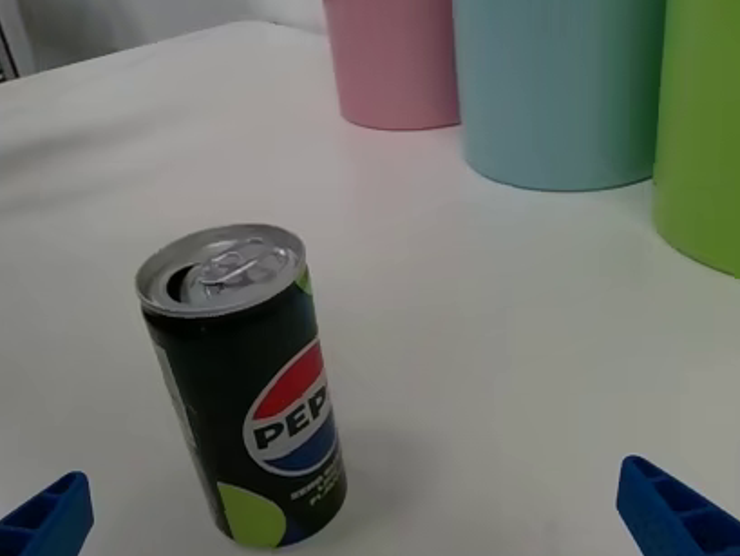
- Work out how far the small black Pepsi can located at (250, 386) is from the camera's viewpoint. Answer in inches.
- roughly 8.4 in
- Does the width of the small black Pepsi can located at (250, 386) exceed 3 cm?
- yes
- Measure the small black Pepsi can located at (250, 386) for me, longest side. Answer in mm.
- roughly 113 mm
